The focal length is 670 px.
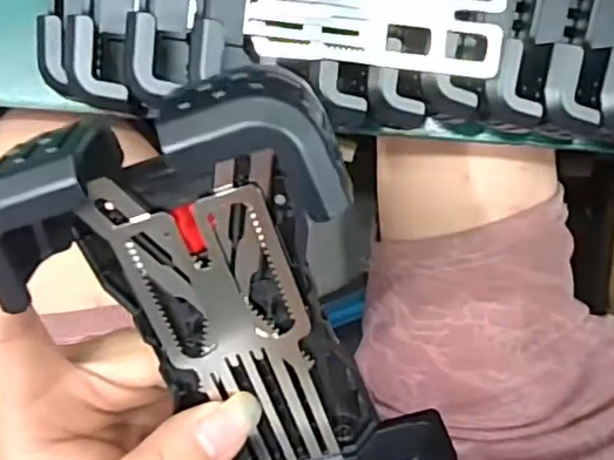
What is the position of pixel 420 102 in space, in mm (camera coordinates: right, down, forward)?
(45, -51, 269)

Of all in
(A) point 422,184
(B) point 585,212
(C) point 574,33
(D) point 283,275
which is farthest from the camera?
(B) point 585,212

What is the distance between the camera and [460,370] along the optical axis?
1.414ft

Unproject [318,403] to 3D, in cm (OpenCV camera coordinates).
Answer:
(0.3, 5.3, 20.5)

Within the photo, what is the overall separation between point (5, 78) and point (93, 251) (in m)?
0.162

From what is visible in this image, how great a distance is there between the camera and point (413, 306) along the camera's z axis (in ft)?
1.435

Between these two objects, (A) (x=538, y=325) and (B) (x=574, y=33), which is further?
(A) (x=538, y=325)

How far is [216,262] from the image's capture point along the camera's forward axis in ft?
0.596

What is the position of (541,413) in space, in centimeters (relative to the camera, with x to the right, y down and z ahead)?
(15.1, 11.9, 44.3)

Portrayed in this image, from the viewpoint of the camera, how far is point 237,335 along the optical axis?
0.193 m

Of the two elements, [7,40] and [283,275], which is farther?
[7,40]

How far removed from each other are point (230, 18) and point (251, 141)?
12.7 centimetres

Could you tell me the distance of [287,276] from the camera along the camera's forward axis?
0.184m

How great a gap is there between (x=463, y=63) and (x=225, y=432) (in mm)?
163

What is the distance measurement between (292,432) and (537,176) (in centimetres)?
25.7

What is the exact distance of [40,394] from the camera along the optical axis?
7.44 inches

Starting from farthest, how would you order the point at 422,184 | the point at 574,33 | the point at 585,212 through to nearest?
the point at 585,212
the point at 422,184
the point at 574,33

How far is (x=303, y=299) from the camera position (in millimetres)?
187

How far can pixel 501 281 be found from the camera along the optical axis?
40.8cm

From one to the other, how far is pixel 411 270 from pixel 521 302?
68 millimetres

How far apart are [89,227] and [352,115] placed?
0.129m

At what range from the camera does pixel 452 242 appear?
1.334ft

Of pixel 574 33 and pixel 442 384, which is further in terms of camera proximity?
pixel 442 384
